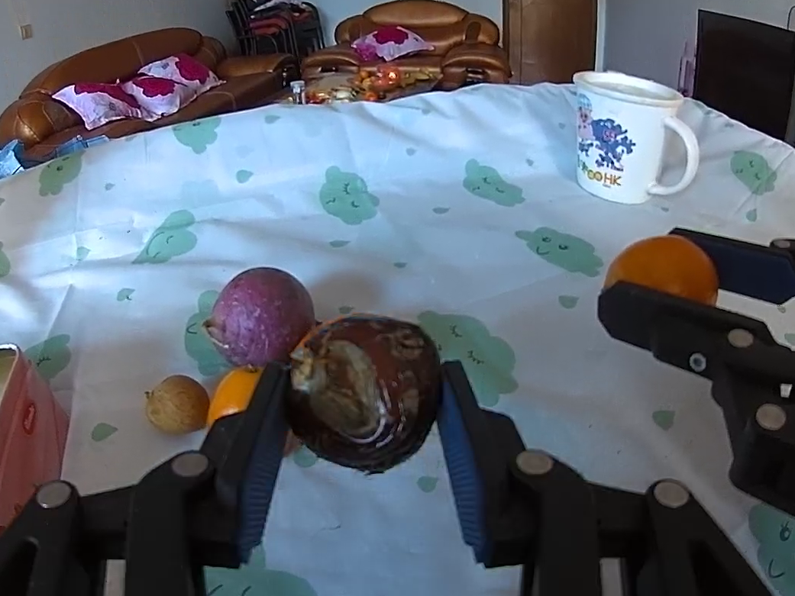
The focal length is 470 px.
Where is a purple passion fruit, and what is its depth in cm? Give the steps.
Location: (262, 316)
Opposite edges: (224, 357), (294, 277)
Size in the image = sqrt((294 - 224)**2 + (357 - 277)**2) = 106 px
Physical size ~ 4.8 cm
Depth = focal length * physical size / size in the image = 470 * 4.8 / 106 = 21.3 cm
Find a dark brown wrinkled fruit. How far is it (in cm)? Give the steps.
Location: (361, 392)
Opposite edges: (288, 390), (439, 397)
Size in the image = sqrt((439 - 288)**2 + (397 - 390)**2) = 151 px
Physical size ~ 3.5 cm
Depth = focal length * physical size / size in the image = 470 * 3.5 / 151 = 10.9 cm
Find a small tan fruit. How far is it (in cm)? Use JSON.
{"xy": [178, 404], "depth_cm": 17.8}
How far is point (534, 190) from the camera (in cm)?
37.4
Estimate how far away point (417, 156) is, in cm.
39.2
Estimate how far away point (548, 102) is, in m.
0.429
